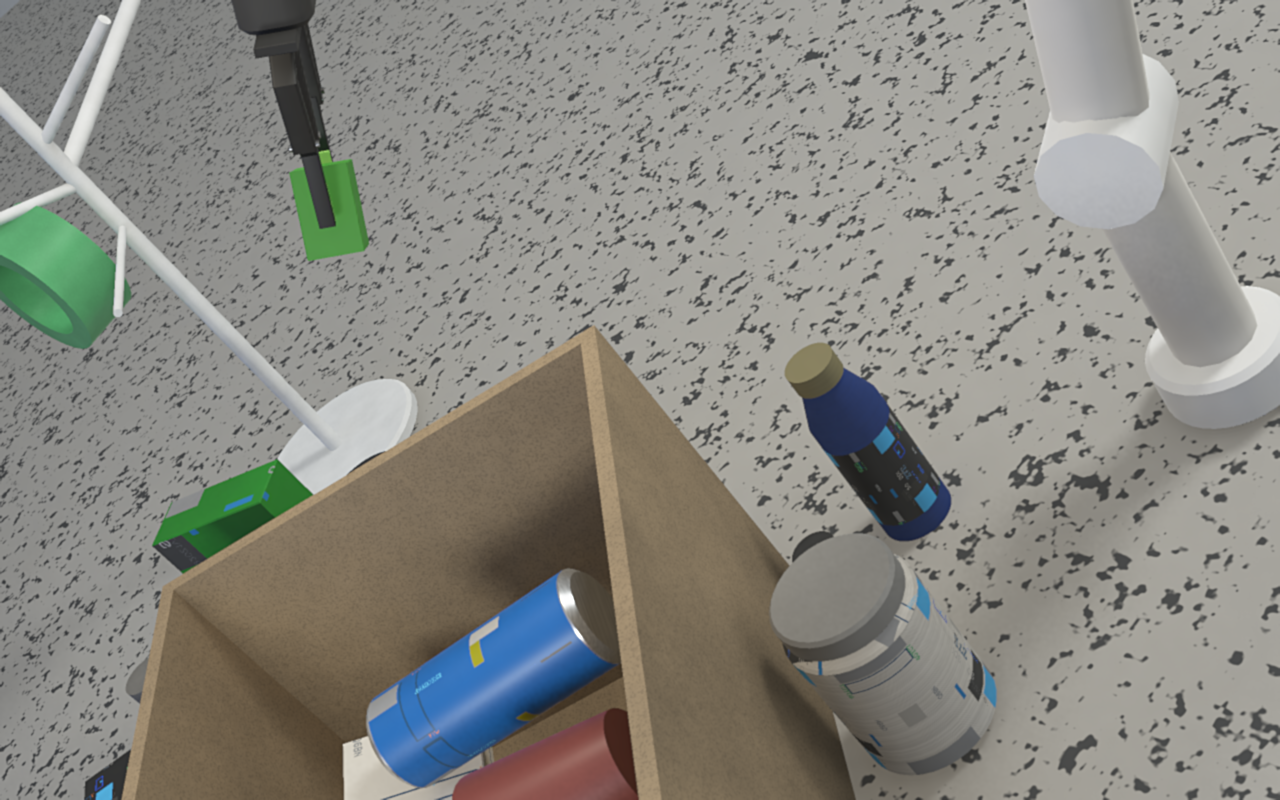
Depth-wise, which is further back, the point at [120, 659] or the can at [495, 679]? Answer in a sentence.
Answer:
From the camera's viewpoint, the farther of the point at [120, 659] and the can at [495, 679] is the point at [120, 659].
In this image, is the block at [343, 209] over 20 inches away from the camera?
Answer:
Yes.
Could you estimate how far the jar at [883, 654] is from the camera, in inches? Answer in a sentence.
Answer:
The picture puts the jar at [883, 654] at a depth of 32.7 inches.
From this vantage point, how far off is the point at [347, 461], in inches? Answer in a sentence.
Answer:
The picture puts the point at [347, 461] at a depth of 56.6 inches.
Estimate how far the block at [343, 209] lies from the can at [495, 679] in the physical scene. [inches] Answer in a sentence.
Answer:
The vector from the can at [495, 679] to the block at [343, 209] has a length of 14.0 inches.
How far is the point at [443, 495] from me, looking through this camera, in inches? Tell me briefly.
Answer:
The depth of the point at [443, 495] is 38.5 inches.
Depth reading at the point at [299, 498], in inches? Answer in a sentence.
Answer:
The point at [299, 498] has a depth from the camera of 43.4 inches.
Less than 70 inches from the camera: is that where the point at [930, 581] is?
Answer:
Yes.
